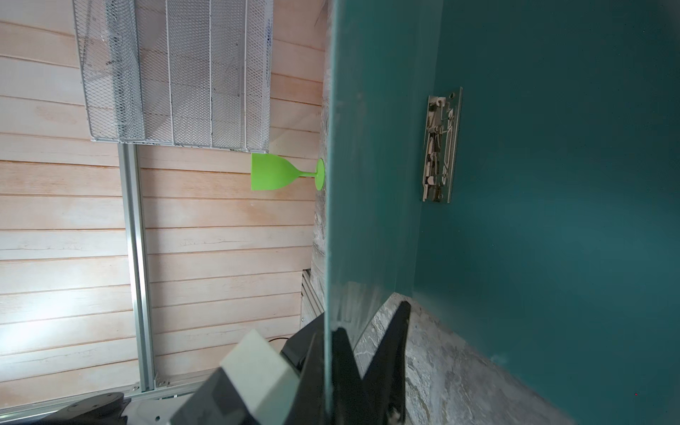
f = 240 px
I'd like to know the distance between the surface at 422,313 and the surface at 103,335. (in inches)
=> 31.4
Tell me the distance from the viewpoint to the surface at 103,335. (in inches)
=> 24.4
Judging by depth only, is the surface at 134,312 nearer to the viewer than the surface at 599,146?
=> no
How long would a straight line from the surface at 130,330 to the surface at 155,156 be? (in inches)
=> 17.5
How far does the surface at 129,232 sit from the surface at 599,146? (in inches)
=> 28.9
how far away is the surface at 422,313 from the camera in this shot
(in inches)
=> 10.1
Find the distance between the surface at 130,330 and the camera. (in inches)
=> 25.1
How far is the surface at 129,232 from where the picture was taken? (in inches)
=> 21.7
